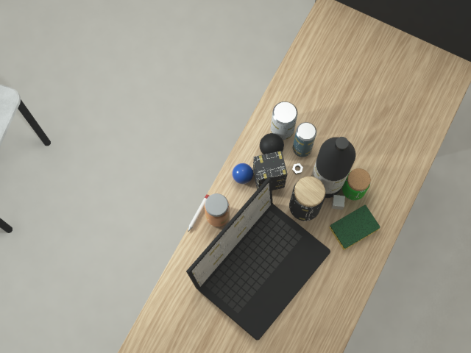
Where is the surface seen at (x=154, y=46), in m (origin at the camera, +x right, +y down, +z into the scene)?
(-0.341, -0.550, 3.041)

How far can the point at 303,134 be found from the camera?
1.852m

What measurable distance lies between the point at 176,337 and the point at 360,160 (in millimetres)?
683

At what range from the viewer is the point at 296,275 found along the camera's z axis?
1865mm

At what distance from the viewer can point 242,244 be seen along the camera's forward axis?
6.196 feet

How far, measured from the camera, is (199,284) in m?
1.828

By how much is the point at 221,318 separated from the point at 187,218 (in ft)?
3.286

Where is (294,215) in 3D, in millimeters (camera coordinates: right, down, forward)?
(157, 104, 1907)

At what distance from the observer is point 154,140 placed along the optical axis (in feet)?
9.554

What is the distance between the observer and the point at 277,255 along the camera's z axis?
1.880m

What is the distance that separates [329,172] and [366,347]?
1.156m

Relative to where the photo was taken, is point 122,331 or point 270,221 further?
point 122,331

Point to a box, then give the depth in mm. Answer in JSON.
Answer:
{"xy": [270, 170], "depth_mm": 1833}

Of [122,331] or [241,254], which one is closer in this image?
[241,254]

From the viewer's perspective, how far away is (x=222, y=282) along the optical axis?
1.860 m

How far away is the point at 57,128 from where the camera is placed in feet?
9.610

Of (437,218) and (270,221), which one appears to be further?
(437,218)

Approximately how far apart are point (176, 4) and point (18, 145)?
90.0 centimetres
